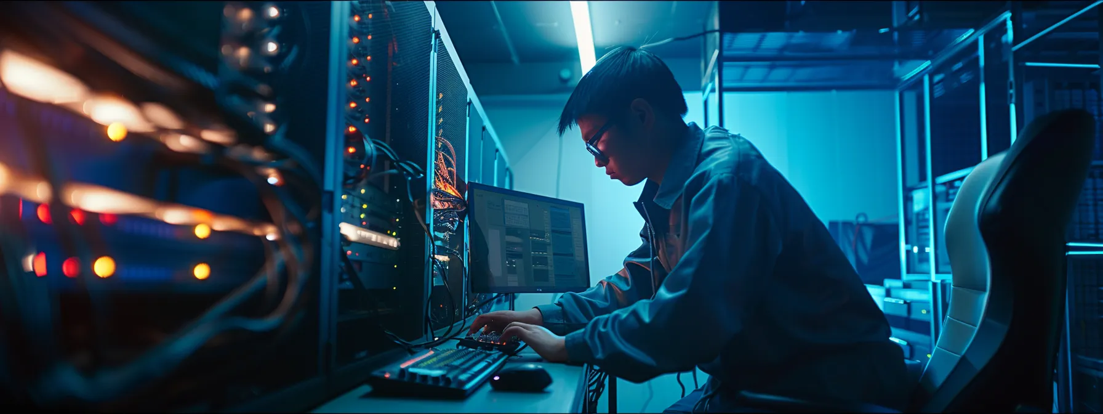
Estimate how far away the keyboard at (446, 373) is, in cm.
79.1
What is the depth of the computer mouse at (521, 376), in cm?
81.9
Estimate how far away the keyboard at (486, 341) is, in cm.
112.9
